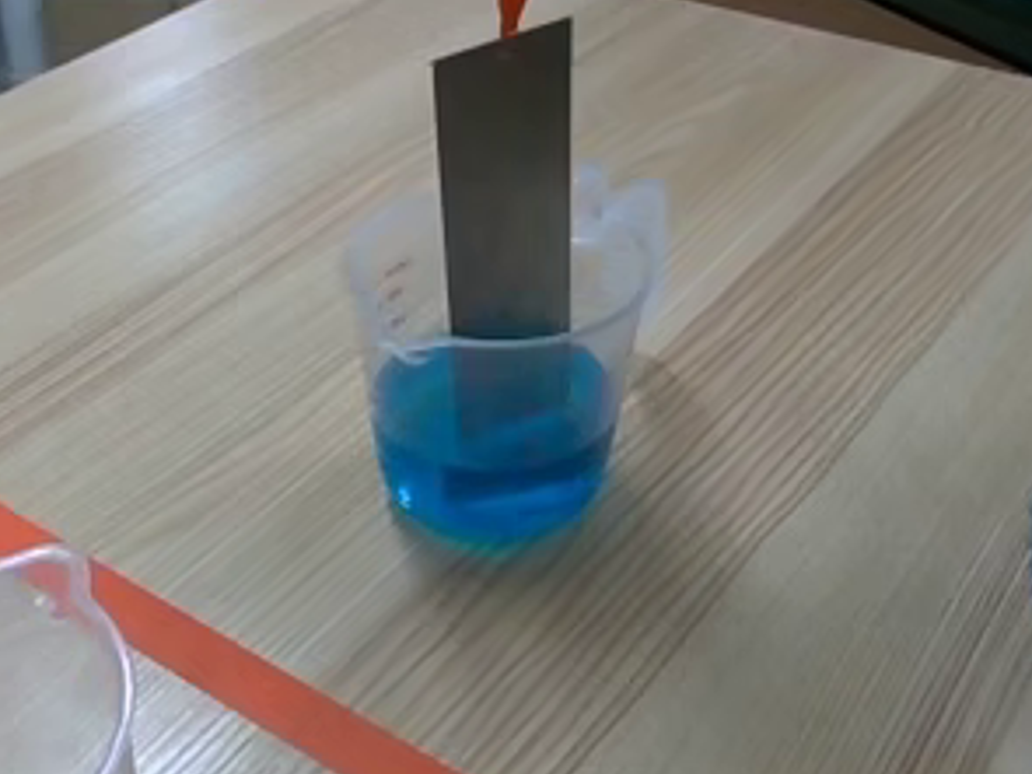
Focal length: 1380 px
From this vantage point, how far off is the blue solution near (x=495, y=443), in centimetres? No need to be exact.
41 centimetres
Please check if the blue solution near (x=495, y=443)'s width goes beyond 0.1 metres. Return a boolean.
false
